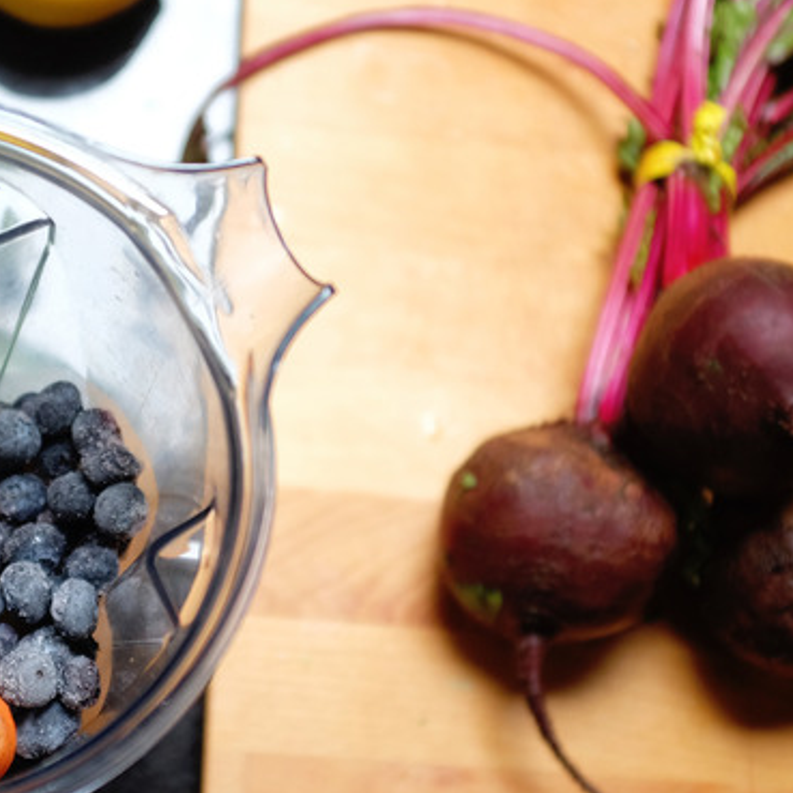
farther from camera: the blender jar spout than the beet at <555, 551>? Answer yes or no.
no
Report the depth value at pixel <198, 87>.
0.515 meters
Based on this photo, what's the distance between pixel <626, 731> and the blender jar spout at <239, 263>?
0.191 meters
